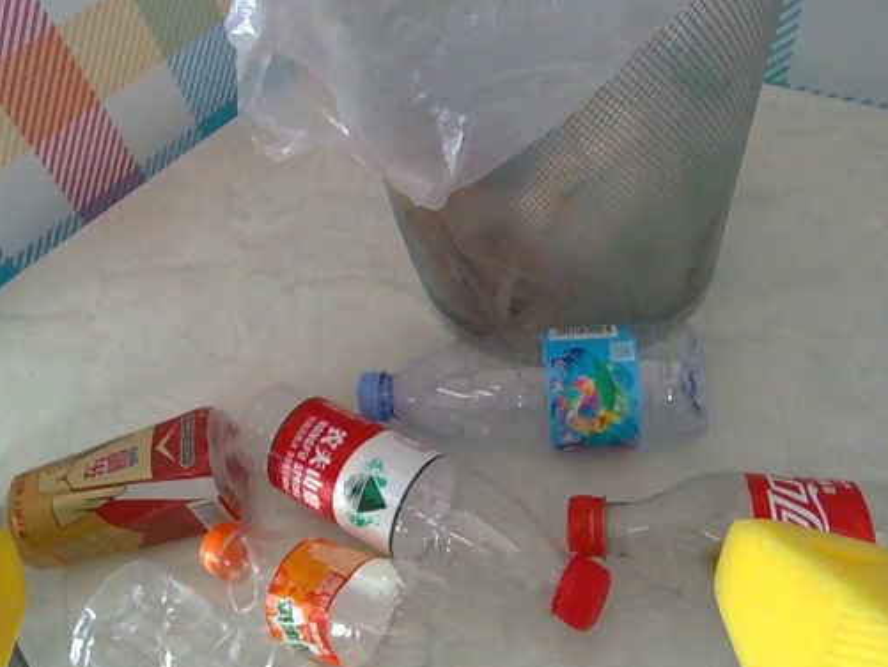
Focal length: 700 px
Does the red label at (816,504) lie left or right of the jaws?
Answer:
Right!
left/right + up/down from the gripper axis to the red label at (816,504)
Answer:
Move the gripper 20.0 cm right and 14.3 cm down.
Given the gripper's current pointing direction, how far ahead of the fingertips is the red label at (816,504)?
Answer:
Roughly 16.6 cm ahead of the tips.
